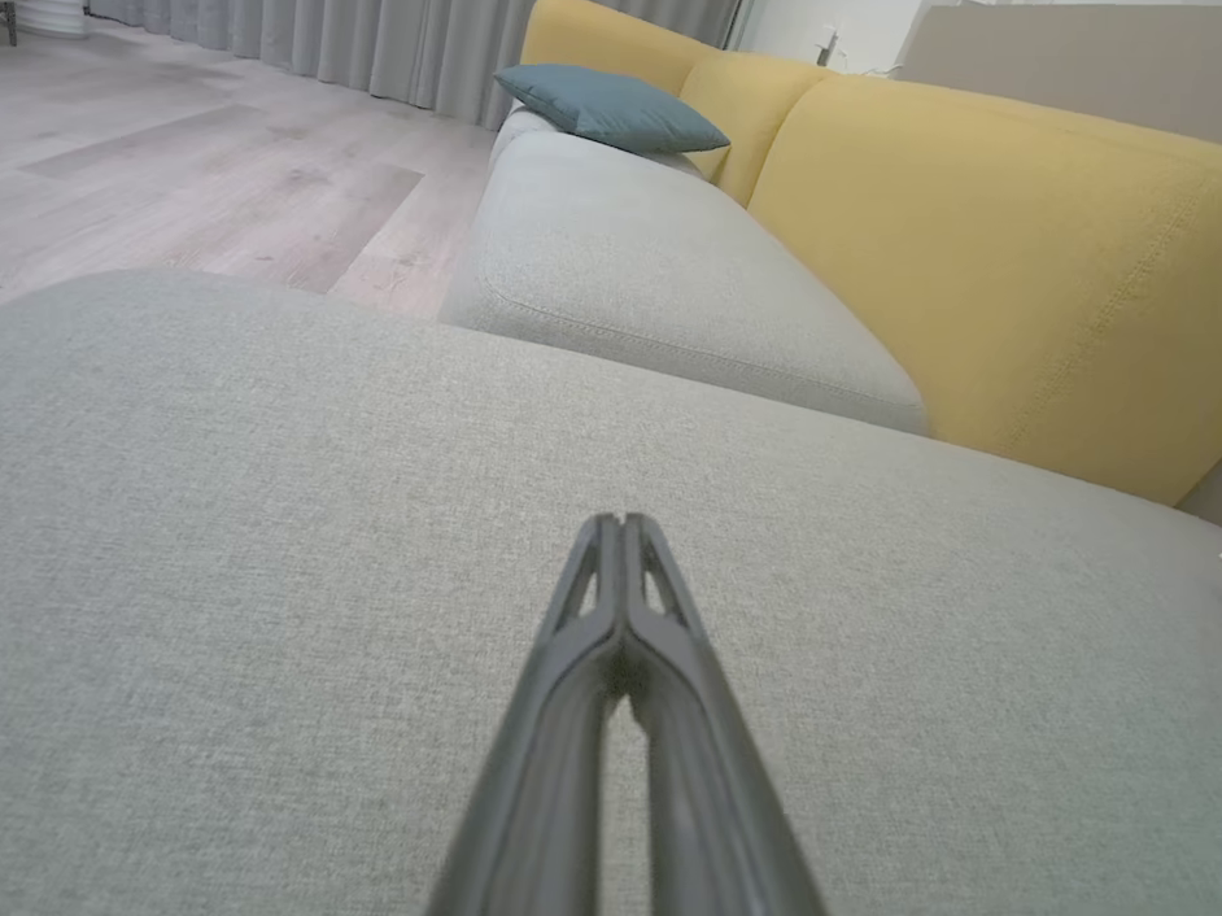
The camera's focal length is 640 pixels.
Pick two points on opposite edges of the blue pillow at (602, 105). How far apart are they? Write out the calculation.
True size ≈ 64.6 cm
Opposite edges: (499, 73), (727, 144)
Size in pixels = √((727 - 499)² + (144 - 73)²) = 239 px
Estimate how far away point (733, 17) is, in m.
3.141
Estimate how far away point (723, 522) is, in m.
0.315
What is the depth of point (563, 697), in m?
0.069
